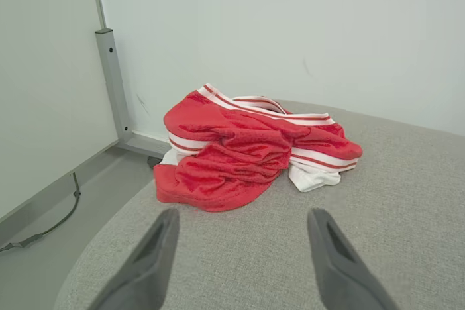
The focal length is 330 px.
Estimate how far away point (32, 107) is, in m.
0.694
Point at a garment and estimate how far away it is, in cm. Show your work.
Pixel: (242, 140)
Opposite edges: (169, 140), (339, 172)
Size in the image = √((339 - 169)² + (172 - 140)²) = 173 px
Actual size ≈ 18.8 cm
Depth = focal length × actual size / size in the image = 330 × 18.8 / 173 = 35.9 cm
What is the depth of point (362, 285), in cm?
7.6
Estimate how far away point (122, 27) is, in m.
0.808
